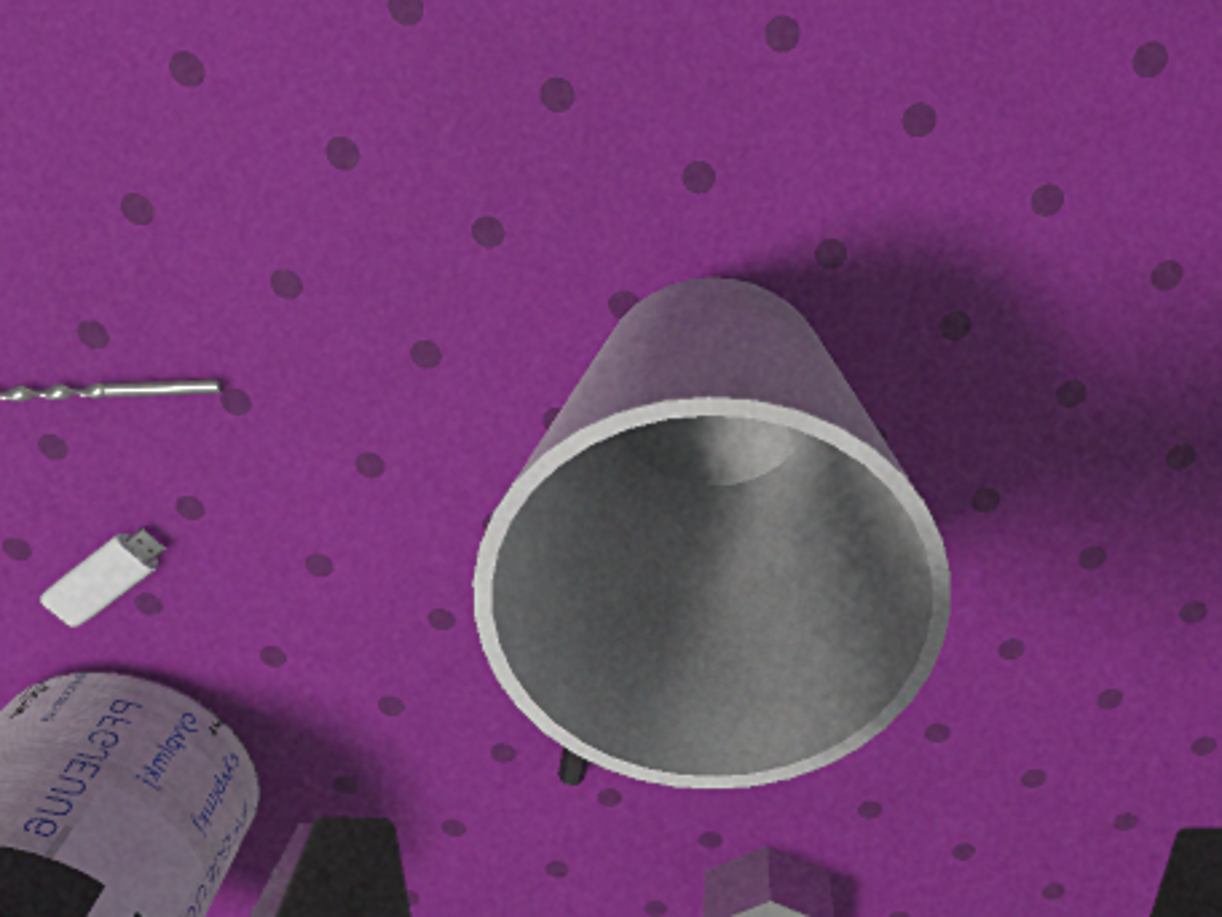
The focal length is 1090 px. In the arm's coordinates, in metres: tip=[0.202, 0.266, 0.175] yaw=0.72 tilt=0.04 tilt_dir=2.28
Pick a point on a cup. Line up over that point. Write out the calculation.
Cup: at (711, 553)
Spot straight below the gripper: (749, 391)
Offset right in the picture ≈ -0.008 m
Offset up in the picture ≈ -0.029 m
Picture right, in the arm's axes = (cos(yaw), sin(yaw)) = (cos(0.72), sin(0.72)) = (0.752, 0.659)
Picture up, in the arm's axes = (-sin(yaw), cos(yaw)) = (-0.659, 0.752)
Move = offset right × picture right + offset up × picture up = -0.008 × (0.752, 0.659) + (-0.029) × (-0.659, 0.752) = (0.013, -0.027) m
Goal = tip + move = (0.202, 0.266) + (0.013, -0.027) = (0.215, 0.239) m
Length of the move = √(0.013² + (-0.027)²) = 0.030 m
Lined up to begin with (within 0.02 m)? 0.030 ≥ 0.02, so no
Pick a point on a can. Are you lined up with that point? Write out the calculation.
Can: at (54, 878)
Spot straight below the gripper: (749, 391)
Offset right in the picture ≈ -0.154 m
Offset up in the picture ≈ -0.092 m
Picture right, in the arm's axes = (cos(yaw), sin(yaw)) = (cos(0.72), sin(0.72)) = (0.752, 0.659)
Picture up, in the arm's axes = (-sin(yaw), cos(yaw)) = (-0.659, 0.752)
Move = offset right × picture right + offset up × picture up = -0.154 × (0.752, 0.659) + (-0.092) × (-0.659, 0.752) = (-0.055, -0.171) m
Goal = tip + move = (0.202, 0.266) + (-0.055, -0.171) = (0.147, 0.095) m
Length of the move = √((-0.055)² + (-0.171)²) = 0.180 m
Lined up (within 0.02 m)? 0.180 ≥ 0.02, so no
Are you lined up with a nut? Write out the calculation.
Nut: at (767, 899)
Spot straight below the gripper: (749, 391)
Offset right in the picture ≈ 0.009 m
Offset up in the picture ≈ -0.155 m
Picture right, in the arm's axes = (cos(yaw), sin(yaw)) = (cos(0.72), sin(0.72)) = (0.752, 0.659)
Picture up, in the arm's axes = (-sin(yaw), cos(yaw)) = (-0.659, 0.752)
Move = offset right × picture right + offset up × picture up = 0.009 × (0.752, 0.659) + (-0.155) × (-0.659, 0.752) = (0.109, -0.111) m
Goal = tip + move = (0.202, 0.266) + (0.109, -0.111) = (0.311, 0.155) m
Length of the move = √(0.109² + (-0.111)²) = 0.156 m
Lined up (within 0.02 m)? 0.156 ≥ 0.02, so no
